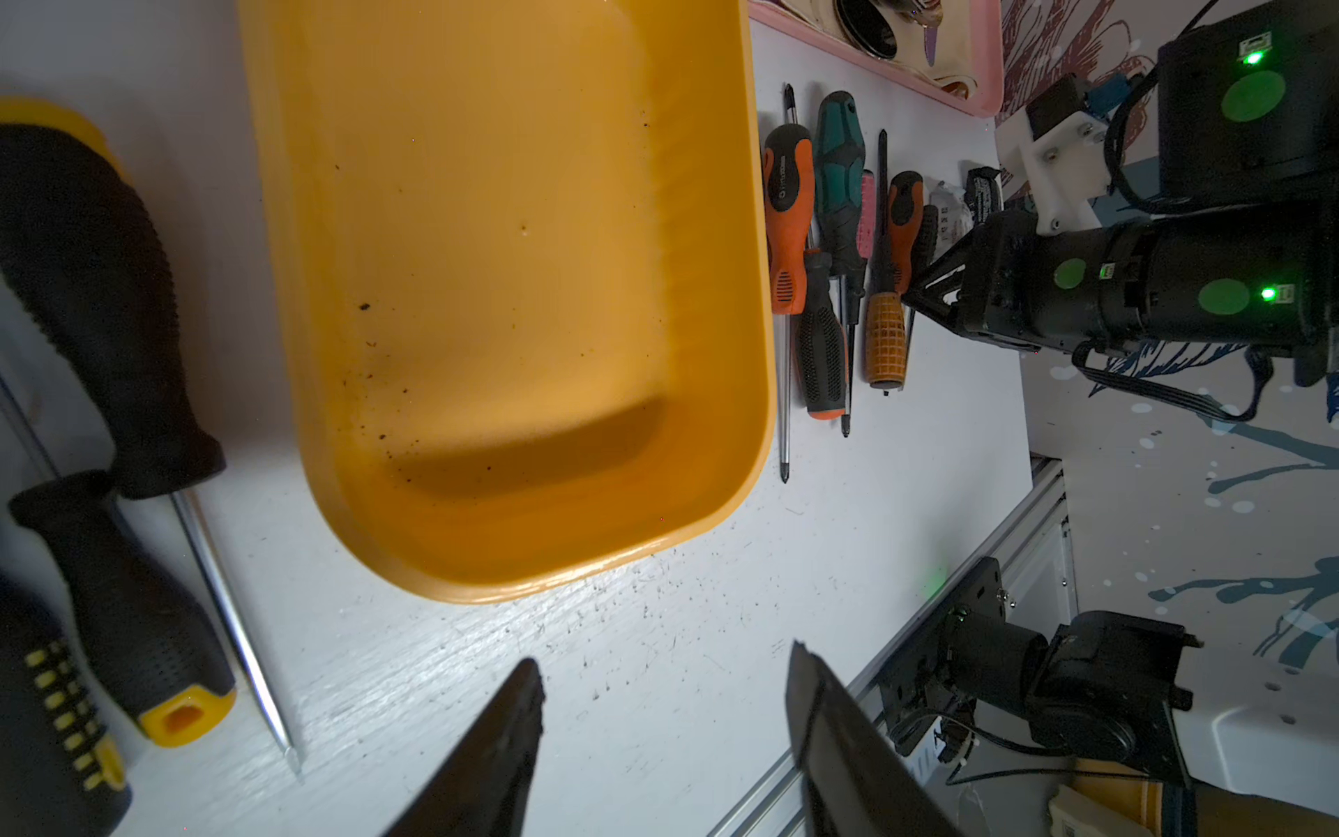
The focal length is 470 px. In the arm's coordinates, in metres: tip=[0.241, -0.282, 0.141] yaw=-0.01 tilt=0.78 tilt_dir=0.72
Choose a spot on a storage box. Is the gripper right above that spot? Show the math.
Storage box: pixel (508, 255)
Spot straight below the gripper: (551, 591)
Offset right in the image ≈ 0.006 m (measured parallel to the ground, though from here the point appears left of the landing spot)
Offset up in the image ≈ 0.114 m
Image right, in the arm's axes = (cos(yaw), sin(yaw)) = (cos(-0.01), sin(-0.01)) = (1.000, -0.010)
Image up, in the arm's axes = (-sin(yaw), cos(yaw)) = (0.010, 1.000)
Move = offset right * image right + offset up * image up = 0.006 * (1.000, -0.010) + 0.114 * (0.010, 1.000) = (0.007, 0.114) m
Goal = tip + move = (0.241, -0.282) + (0.007, 0.114) = (0.248, -0.168) m
Length of the move = sqrt(0.007^2 + 0.114^2) = 0.114 m
Lined up (within 0.02 m)? 0.114 >= 0.02, so no
